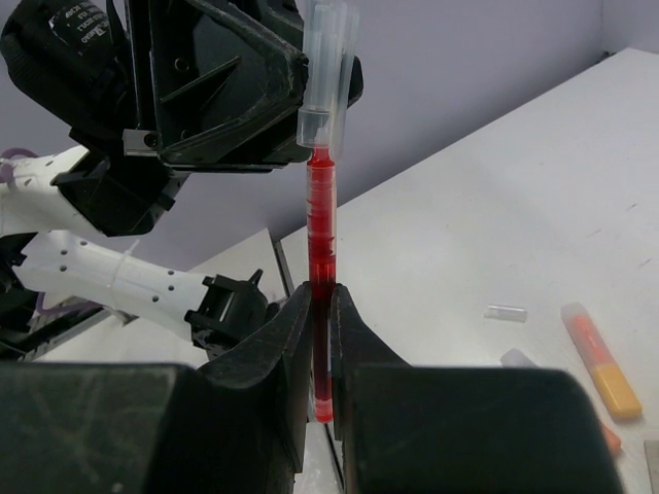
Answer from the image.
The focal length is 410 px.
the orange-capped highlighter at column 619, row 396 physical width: 24 millimeters
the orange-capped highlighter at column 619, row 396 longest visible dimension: 120 millimeters
